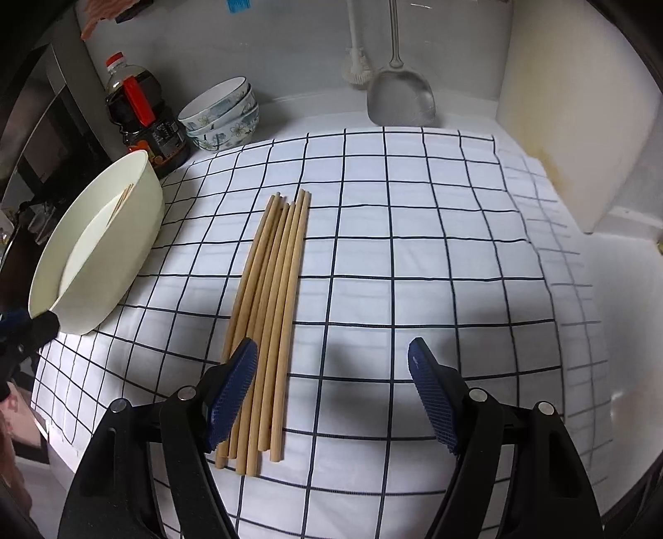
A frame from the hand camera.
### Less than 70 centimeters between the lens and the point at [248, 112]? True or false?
True

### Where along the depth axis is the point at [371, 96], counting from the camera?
~26.2 centimeters

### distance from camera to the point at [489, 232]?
~19.7 centimeters

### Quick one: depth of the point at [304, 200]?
~24.3 centimeters

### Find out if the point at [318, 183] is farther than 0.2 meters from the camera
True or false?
True

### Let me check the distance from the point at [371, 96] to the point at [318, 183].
~14.8 centimeters

